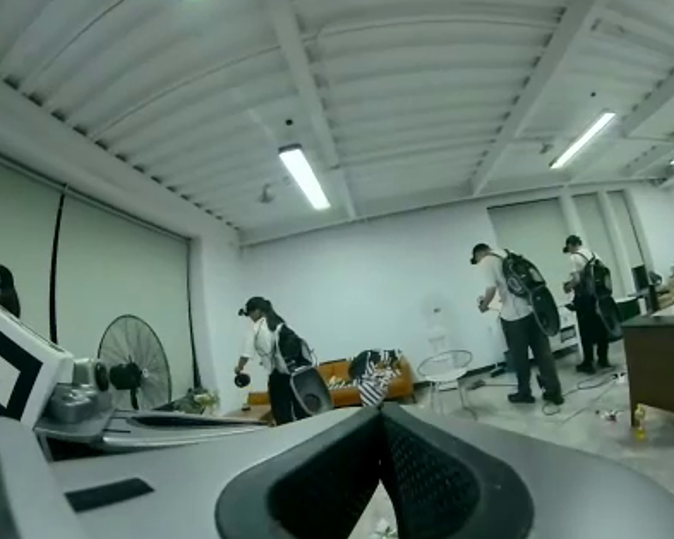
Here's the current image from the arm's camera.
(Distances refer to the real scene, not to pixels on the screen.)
- straight-line distance the spot at pixel x=508, y=424 to the spot at pixel x=590, y=224: 393 cm.
- straight-line distance the spot at pixel x=484, y=345 to the spot at pixel x=343, y=133: 316 cm.
- straight-line distance the spot at pixel x=252, y=210 to the spot at pixel x=194, y=160: 120 cm.
- the spot at pixel x=484, y=345 depth estimate: 311 cm.
- farther item, the spot at pixel x=508, y=424 vs the spot at pixel x=252, y=210: The spot at pixel x=252, y=210.
- the spot at pixel x=527, y=344 distance from viewpoint: 187 cm.
- the spot at pixel x=343, y=133 z distance from camera: 223 cm.
- distance camera to the spot at pixel x=194, y=160: 225 cm.
